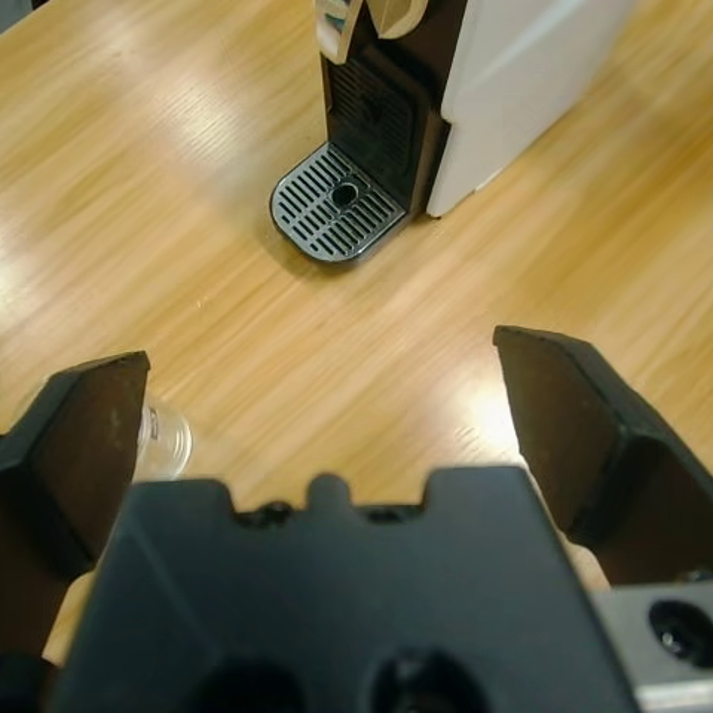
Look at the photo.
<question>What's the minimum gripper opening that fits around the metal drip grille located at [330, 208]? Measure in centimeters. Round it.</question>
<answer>Maybe 8 cm.</answer>
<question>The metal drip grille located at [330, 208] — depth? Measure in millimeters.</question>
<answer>It's roughly 317 mm from the lens.</answer>
